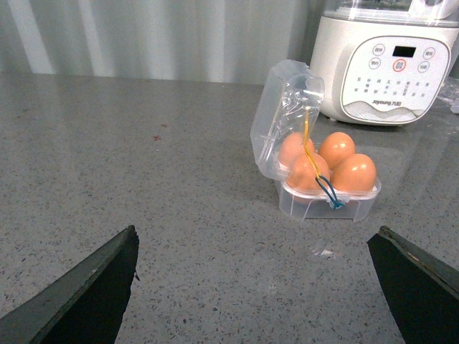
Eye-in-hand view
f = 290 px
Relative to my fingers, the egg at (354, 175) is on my right.
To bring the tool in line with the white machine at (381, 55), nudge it right.
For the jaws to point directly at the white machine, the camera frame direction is up.
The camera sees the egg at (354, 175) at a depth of twenty-six centimetres.
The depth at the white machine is forty-two centimetres.
